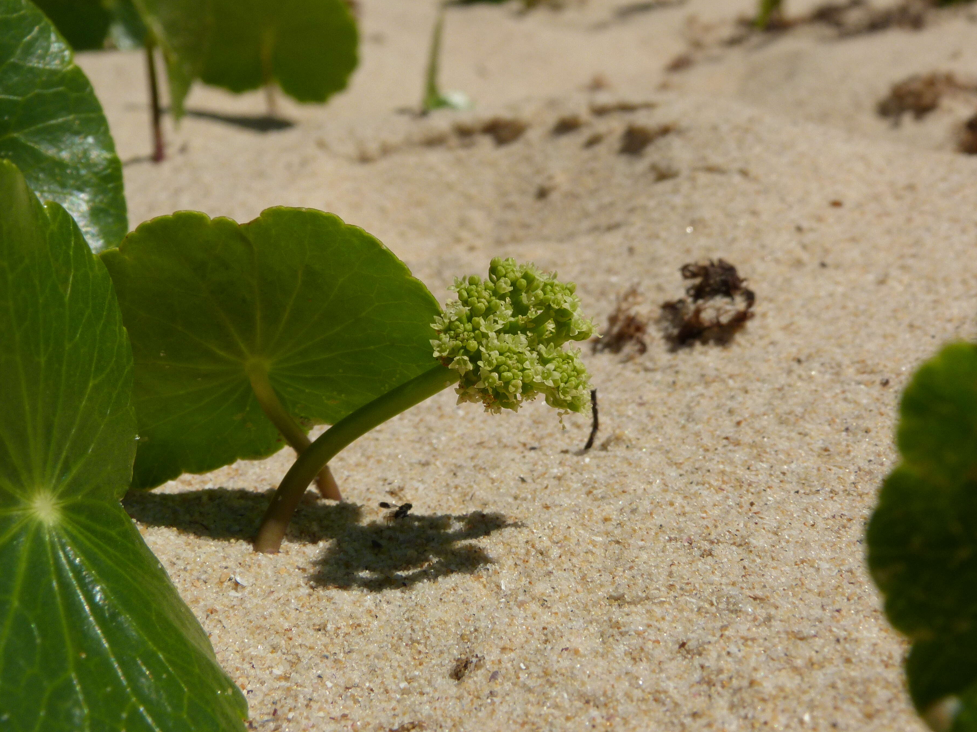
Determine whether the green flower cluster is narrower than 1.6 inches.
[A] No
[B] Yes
B
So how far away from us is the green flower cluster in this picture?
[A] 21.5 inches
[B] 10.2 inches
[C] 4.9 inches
B
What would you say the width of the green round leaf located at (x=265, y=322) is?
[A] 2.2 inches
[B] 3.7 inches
A
